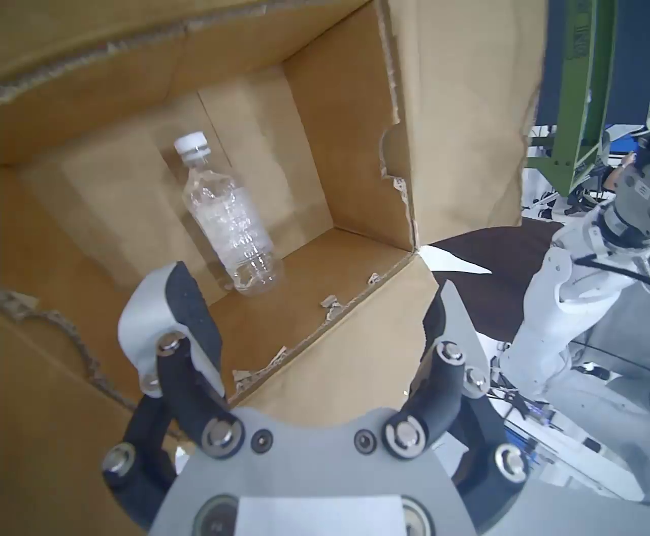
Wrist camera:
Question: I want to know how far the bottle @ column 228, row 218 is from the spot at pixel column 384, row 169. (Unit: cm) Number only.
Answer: 17.5

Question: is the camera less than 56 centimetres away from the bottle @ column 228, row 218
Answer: yes

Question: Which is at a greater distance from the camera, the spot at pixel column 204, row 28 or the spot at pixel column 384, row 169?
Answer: spot at pixel column 384, row 169

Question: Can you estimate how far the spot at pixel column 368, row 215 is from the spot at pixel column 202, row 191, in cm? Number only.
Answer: 19.8

